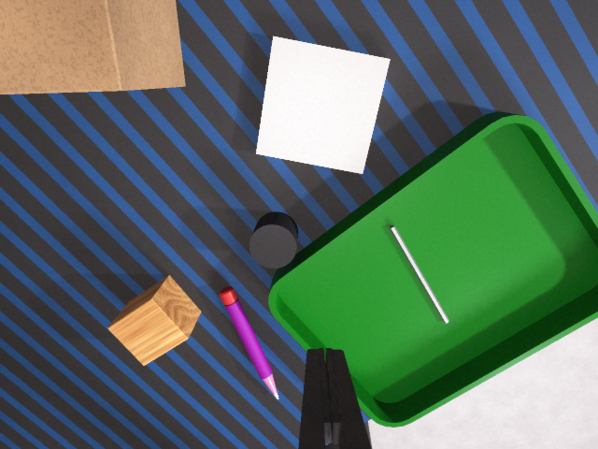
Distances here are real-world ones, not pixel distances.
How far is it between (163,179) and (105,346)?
0.449 feet

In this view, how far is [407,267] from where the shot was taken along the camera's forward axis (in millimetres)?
263

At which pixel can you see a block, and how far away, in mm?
(155, 321), 250 mm

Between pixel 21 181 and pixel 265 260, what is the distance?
0.163 m

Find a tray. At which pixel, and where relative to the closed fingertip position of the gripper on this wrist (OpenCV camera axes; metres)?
(474, 256), offset (0.102, -0.024, 0.120)

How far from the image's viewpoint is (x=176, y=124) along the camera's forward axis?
24.2 cm

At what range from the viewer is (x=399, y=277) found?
0.873ft

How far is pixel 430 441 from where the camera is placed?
150.3 centimetres

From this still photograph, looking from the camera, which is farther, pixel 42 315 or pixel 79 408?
pixel 79 408

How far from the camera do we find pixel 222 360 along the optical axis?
0.976 ft

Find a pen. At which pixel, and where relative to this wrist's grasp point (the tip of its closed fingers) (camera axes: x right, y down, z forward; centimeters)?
(248,337), offset (-4.3, 3.2, 13.9)

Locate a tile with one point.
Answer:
[320, 105]

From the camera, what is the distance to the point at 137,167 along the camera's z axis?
25.2 cm

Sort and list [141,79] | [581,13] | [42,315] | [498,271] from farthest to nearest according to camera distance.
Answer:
[42,315], [498,271], [581,13], [141,79]

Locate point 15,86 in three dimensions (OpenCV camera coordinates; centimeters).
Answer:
(-10.9, -5.3, 15.8)

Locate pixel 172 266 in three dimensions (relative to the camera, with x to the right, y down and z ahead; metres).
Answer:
(-0.084, 0.028, 0.273)

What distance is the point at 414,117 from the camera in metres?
0.235

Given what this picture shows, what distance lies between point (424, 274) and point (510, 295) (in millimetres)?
58

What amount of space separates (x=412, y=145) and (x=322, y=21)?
3.34 inches

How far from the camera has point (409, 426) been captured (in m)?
1.483

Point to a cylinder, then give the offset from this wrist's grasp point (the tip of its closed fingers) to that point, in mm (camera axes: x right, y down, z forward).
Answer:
(274, 240), offset (-23, -35, 99)

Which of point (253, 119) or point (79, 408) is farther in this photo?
point (79, 408)
